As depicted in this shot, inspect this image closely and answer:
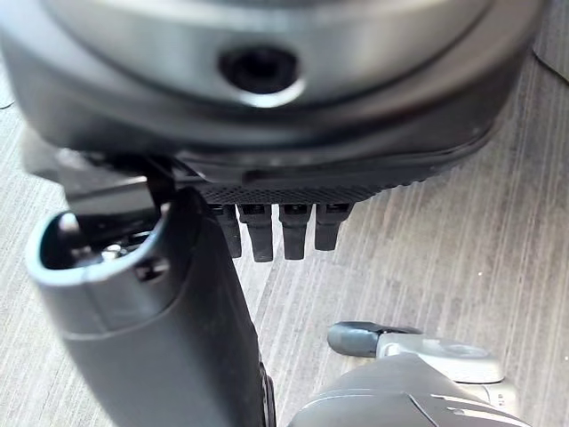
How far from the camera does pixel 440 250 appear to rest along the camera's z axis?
58.6cm

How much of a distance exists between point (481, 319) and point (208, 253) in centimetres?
69.2

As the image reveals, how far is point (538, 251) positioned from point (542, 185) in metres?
0.145

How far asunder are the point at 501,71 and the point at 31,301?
0.890 m

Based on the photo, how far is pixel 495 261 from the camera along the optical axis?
0.576 metres

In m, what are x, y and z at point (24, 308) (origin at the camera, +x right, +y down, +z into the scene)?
(-0.617, 0.202, 0.631)

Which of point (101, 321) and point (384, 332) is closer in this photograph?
point (101, 321)

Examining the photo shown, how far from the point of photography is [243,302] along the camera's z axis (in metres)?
0.084

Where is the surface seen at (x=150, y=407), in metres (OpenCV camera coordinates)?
(-0.031, 0.044, 0.063)

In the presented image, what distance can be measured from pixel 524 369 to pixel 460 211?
1.120 ft

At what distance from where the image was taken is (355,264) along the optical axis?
1.930 ft

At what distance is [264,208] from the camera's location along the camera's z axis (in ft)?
0.419

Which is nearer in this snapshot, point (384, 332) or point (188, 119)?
point (188, 119)

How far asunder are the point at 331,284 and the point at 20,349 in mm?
740

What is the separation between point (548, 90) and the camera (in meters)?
0.607

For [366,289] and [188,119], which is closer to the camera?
[188,119]

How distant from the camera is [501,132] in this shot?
0.616 metres

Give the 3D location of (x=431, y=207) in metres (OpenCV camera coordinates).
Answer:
(0.333, -0.035, 0.603)

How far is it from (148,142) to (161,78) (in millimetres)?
13

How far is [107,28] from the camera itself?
0.124 ft

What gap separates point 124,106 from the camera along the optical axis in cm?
4.5
